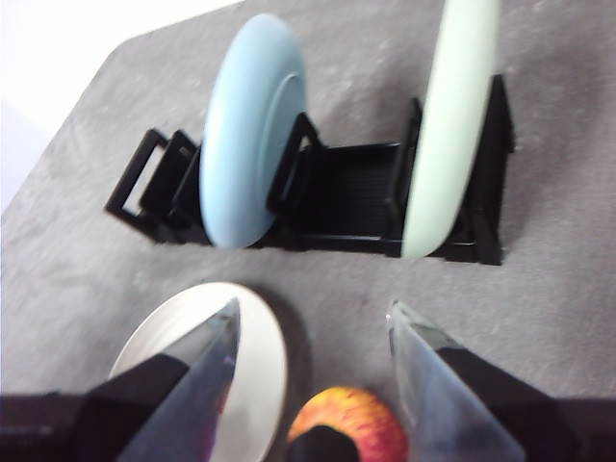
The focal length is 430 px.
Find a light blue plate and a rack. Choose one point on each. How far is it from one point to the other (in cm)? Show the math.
Light blue plate: pixel (249, 130), depth ~ 29.7 cm
Rack: pixel (351, 197), depth ~ 42.5 cm
Difference across the image ~ 8.9 cm
Depth difference = 42.5 - 29.7 = 12.8 cm
Distance = sqrt(difference across the image**2 + depth difference**2) = sqrt(8.9**2 + 12.8**2) = 15.6 cm
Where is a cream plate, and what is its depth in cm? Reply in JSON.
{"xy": [260, 375], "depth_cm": 37.0}
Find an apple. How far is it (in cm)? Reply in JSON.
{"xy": [349, 423], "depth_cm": 25.9}
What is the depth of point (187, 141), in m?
0.516
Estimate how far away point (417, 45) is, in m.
0.500
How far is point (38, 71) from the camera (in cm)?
87.7
